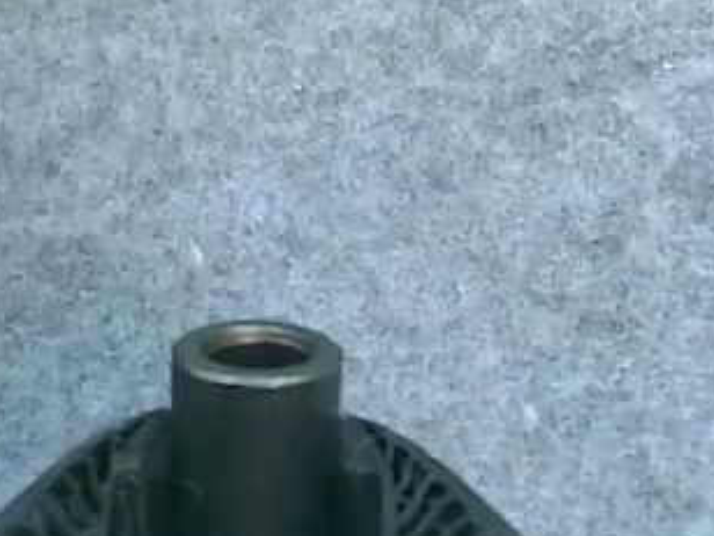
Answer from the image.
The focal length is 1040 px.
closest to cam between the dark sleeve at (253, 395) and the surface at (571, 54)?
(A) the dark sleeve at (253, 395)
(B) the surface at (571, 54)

(A) the dark sleeve at (253, 395)

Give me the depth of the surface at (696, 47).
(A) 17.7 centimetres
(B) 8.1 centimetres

(A) 17.7 centimetres

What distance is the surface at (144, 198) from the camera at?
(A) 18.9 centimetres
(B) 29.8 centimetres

(A) 18.9 centimetres

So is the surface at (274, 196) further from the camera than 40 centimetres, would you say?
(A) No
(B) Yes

(A) No

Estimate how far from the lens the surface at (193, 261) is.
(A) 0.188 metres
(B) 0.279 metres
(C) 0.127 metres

(A) 0.188 metres

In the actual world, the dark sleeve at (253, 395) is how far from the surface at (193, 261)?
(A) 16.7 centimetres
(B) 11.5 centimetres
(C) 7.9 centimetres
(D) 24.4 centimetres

(C) 7.9 centimetres

